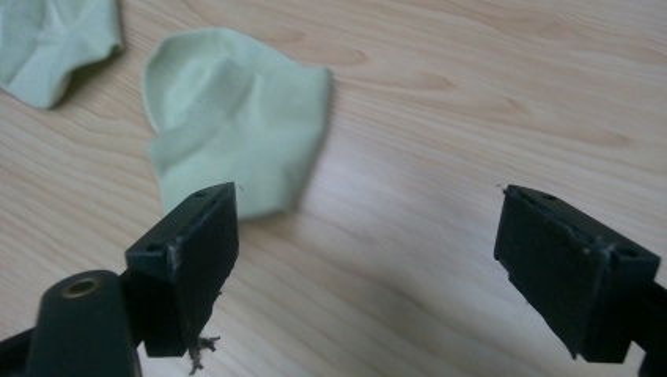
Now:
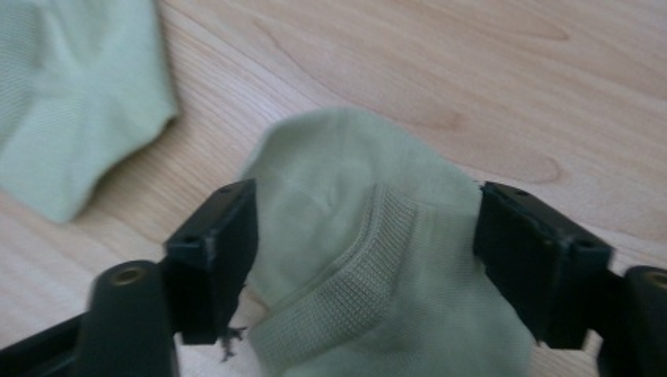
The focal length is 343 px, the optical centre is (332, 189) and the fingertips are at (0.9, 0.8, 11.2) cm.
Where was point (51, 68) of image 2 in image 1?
[48, 29]
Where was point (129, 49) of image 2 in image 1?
[95, 13]
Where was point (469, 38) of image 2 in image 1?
out of view
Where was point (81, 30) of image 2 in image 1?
[66, 6]
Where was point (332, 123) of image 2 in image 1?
[208, 36]
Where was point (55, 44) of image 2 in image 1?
[52, 17]
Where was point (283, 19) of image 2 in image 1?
out of view
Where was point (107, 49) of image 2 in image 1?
[82, 16]
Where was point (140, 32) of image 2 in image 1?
[102, 3]
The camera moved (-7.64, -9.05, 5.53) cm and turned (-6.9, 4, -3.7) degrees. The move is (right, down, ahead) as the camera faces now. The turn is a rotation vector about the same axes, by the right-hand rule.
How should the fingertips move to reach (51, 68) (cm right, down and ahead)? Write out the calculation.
Match in image 1: (48, 29)
Lens distortion: small
Without the rotation = (48, 29) rotated by (6.9, -4, 3.7) degrees = (-4, -60)
Parallax in y = -60 - 68 = -128 px
Pixels from centre = -60 - 189 = -249 px
Depth = (focal length * move down - pixels from centre * move ahead) / parallax = (343 * (-9.05) - (-249) * 5.53) / (-128) = (-3104.15 - (-1376.97)) / (-128) = -1727.18 / (-128) = 13.5 cm
Right of the camera = (x - centre x) * depth / focal length = (51 - 332) * 13.5 / 343 = -11.1 cm
Down from the camera = (y - centre y) * depth / focal length = (68 - 189) * 13.5 / 343 = -4.8 cm
From the fingertips = (right, down, depth) - fingertips = (-11.1, -4.8, 13.5) - (0.9, 0.8, 11.2) = (-12.0, -5.6, 2.3) cm
Between the fingers? no
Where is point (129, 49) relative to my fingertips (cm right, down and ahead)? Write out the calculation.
Match in image 1: (95, 13)
Lens distortion: small
Without the rotation = (95, 13) rotated by (6.9, -4, 3.7) degrees = (52, -73)
Parallax in y = -73 - 49 = -122 px
Pixels from centre = -73 - 189 = -262 px
Depth = (focal length * move down - pixels from centre * move ahead) / parallax = (343 * (-9.05) - (-262) * 5.53) / (-122) = (-3104.15 - (-1448.86)) / (-122) = -1655.29 / (-122) = 13.6 cm
Right of the camera = (x - centre x) * depth / focal length = (129 - 332) * 13.6 / 343 = -8.0 cm
Down from the camera = (y - centre y) * depth / focal length = (49 - 189) * 13.6 / 343 = -5.6 cm
From the fingertips = (right, down, depth) - fingertips = (-8.0, -5.6, 13.6) - (0.9, 0.8, 11.2) = (-8.9, -6.4, 2.4) cm
Between the fingers? no
